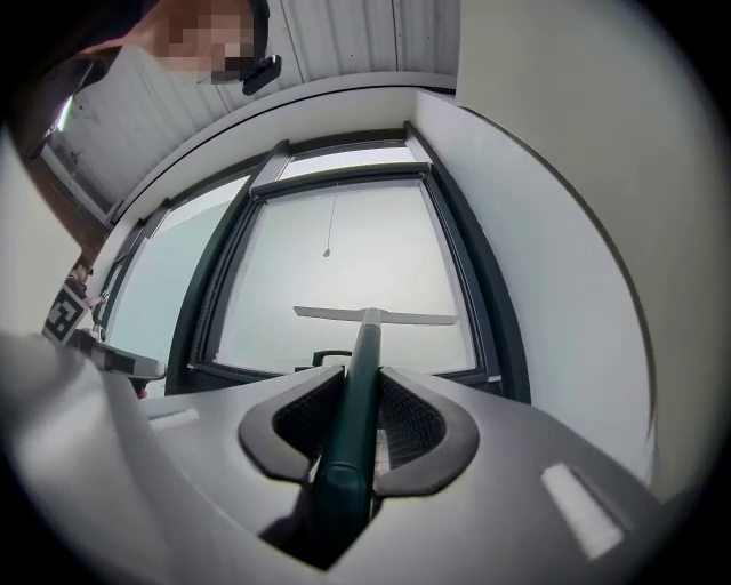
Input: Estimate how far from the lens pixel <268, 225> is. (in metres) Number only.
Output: 0.677
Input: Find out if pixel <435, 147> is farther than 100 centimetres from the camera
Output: no
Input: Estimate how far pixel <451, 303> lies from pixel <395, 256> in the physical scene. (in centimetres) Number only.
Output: 22.0
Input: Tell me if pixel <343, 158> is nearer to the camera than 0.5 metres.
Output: no
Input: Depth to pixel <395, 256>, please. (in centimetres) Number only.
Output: 54.0
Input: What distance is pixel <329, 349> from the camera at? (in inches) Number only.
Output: 16.8
